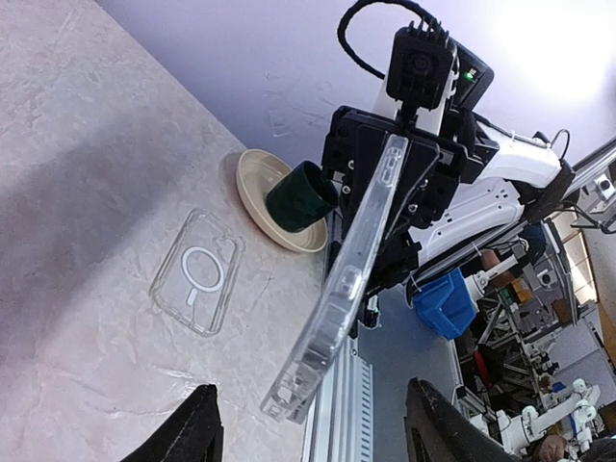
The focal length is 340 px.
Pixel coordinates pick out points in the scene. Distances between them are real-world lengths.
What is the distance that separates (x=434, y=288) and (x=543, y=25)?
2.138 ft

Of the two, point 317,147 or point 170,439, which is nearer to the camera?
point 170,439

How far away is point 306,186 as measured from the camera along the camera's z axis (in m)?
0.486

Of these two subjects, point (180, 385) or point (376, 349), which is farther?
point (376, 349)

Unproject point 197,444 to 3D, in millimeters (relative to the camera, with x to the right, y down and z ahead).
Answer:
(-29, 55, 73)

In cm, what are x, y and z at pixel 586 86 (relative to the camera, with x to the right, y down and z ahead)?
(59.5, -31.2, 50.9)

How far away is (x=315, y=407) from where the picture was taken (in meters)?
0.368

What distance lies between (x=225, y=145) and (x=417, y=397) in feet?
1.730

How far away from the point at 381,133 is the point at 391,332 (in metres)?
0.506

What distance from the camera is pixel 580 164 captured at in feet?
1.988

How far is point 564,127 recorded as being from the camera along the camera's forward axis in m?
0.572

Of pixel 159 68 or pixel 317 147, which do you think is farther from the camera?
pixel 317 147

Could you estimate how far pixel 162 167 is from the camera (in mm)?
395

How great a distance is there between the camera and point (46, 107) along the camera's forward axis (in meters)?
0.283

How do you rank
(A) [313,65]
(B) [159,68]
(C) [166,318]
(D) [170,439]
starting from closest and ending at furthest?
(D) [170,439] < (C) [166,318] < (B) [159,68] < (A) [313,65]

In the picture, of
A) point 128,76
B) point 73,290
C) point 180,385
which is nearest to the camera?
point 73,290

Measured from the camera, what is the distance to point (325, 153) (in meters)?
0.245

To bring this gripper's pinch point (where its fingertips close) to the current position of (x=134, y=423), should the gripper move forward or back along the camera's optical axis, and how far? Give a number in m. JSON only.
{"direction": "forward", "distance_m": 0.115}

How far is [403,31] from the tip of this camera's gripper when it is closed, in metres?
0.180

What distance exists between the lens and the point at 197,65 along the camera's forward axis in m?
0.594

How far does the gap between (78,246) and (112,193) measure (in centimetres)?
8.1

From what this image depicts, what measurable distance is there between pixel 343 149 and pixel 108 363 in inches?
9.58

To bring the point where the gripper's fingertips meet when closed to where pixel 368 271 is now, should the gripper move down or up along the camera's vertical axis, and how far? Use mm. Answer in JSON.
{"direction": "up", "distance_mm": 39}

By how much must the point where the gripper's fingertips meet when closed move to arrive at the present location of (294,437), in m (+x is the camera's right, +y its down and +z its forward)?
(-0.017, 0.170, 0.225)

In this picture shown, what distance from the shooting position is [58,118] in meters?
0.291

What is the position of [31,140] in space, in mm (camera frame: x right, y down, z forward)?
(-278, -92, 253)

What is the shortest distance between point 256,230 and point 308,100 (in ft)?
0.967
